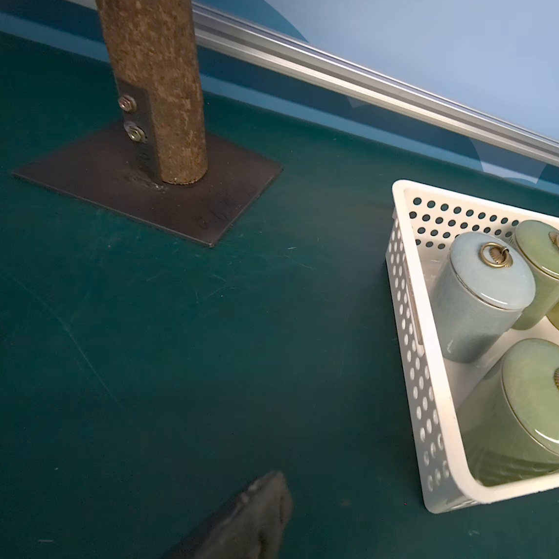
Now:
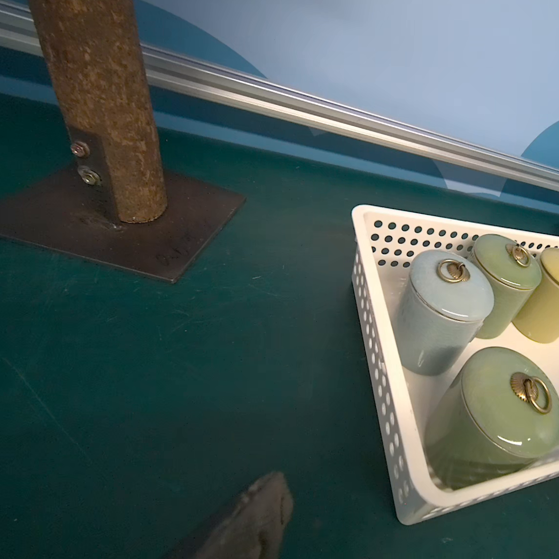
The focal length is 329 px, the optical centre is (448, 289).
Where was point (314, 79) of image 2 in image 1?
[356, 47]
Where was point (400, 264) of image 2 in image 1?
[435, 245]
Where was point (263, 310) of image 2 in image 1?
[297, 281]
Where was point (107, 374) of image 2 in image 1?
[146, 333]
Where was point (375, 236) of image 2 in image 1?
[412, 214]
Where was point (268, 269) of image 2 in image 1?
[304, 241]
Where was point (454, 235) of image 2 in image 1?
[494, 218]
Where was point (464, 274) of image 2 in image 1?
[507, 260]
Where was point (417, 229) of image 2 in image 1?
[456, 209]
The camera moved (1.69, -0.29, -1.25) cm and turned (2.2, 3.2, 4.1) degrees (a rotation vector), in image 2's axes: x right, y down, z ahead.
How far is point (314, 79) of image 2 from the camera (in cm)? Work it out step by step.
In image 1: (356, 47)
Lens distortion: small, but non-square pixels can throw off triangulation
Depth by eye ≈ 43.0 cm
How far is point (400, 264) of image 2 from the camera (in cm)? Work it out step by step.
In image 1: (435, 245)
Lens distortion: small
Corrected for the turn = (435, 245) rotated by (-2.2, -3.2, -4.1) degrees = (414, 259)
Parallax in x = 414 - 400 = 14 px
Pixels from centre = 414 - 448 = -34 px
Depth = (focal length · move right - pixels from centre · move ahead) / parallax = (329 · 1.69 - (-34) · (-1.25)) / 14 = (556.01 - 42.5) / 14 = 513.51 / 14 = 36.7 cm
